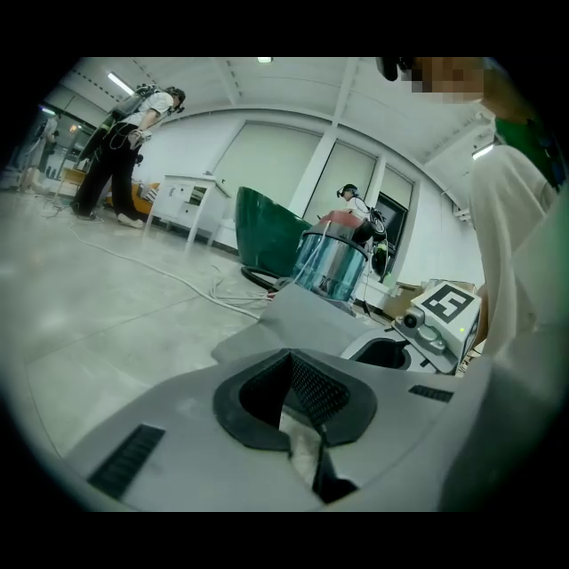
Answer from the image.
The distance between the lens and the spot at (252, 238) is 1.08m.
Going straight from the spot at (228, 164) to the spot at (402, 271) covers 3.29m.
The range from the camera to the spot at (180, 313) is 0.21m.
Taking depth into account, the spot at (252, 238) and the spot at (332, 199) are 1.49m apart.
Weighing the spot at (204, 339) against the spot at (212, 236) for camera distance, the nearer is the spot at (204, 339).
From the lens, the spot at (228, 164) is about 1.72m away.
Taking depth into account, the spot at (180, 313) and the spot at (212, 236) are 1.86m apart.
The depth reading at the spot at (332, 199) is 1.76m.
